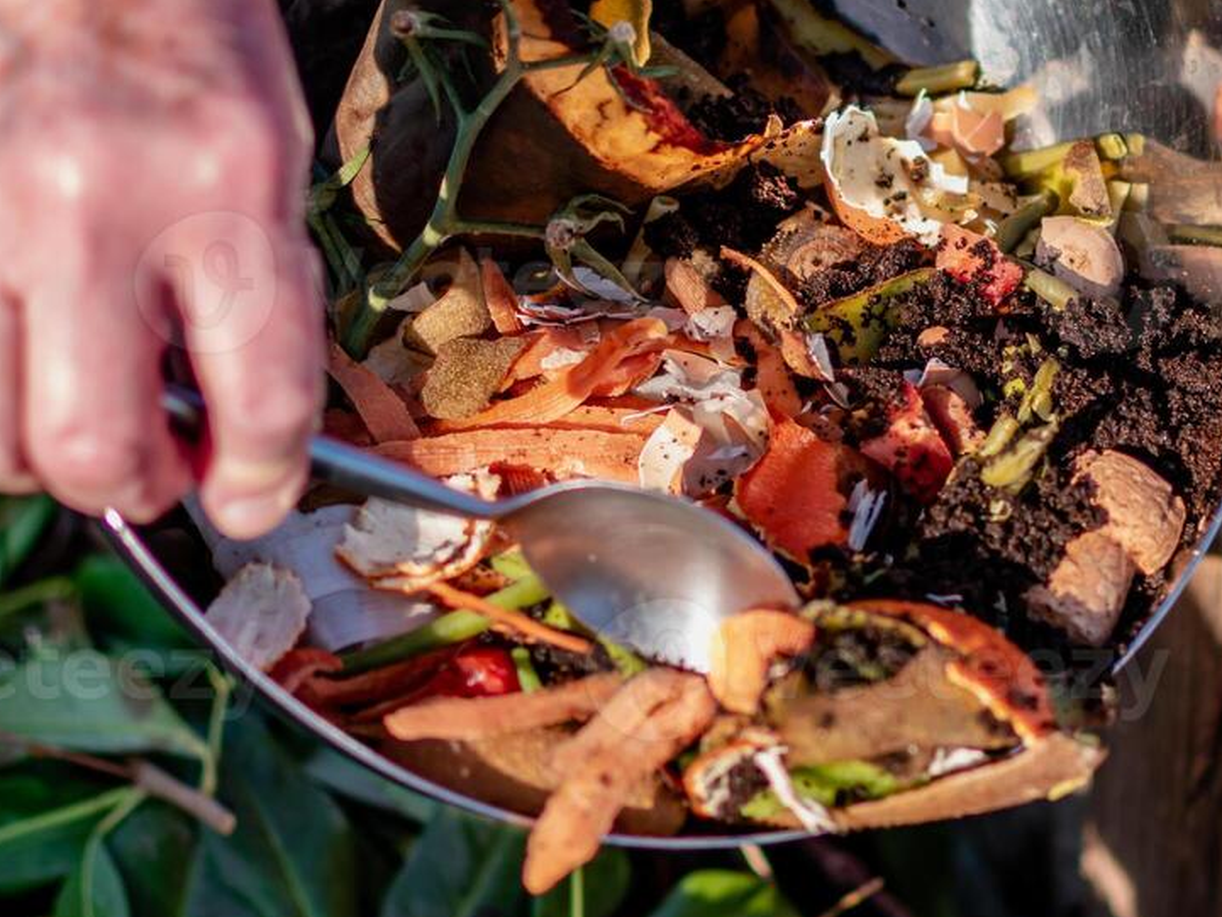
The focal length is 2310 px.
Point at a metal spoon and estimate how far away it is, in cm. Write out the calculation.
Location: (592, 546)
Edge pixels: (168, 402), (787, 607)
Size in pixels = sqrt((787 - 168)**2 + (607 - 402)**2) = 652 px
True size ~ 13.0 cm
Depth = focal length * true size / size in pixels = 2310 * 13.0 / 652 = 46.1 cm
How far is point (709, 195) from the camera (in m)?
0.539
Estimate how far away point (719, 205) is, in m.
0.540
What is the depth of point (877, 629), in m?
0.446
